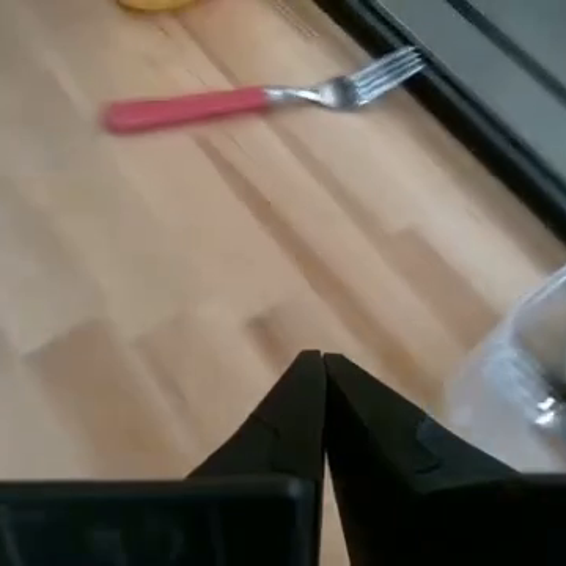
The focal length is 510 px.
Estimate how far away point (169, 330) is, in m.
0.246
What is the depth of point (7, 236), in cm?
25.7
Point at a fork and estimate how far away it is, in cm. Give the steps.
Position in the image: (349, 91)
Edge pixels: (109, 129), (419, 71)
Span in the image = √((419 − 109)² + (129 − 71)²) = 315 px
Actual span ≈ 19.3 cm
Distance = focal length × actual span / span in the image = 510 × 19.3 / 315 = 31.2 cm
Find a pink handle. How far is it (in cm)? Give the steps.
Position in the image: (132, 117)
Edge pixels: (101, 120), (269, 101)
Span in the image = √((269 − 101)² + (120 − 101)²) = 169 px
Actual span ≈ 9.9 cm
Distance = focal length × actual span / span in the image = 510 × 9.9 / 169 = 29.9 cm
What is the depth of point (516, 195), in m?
0.307
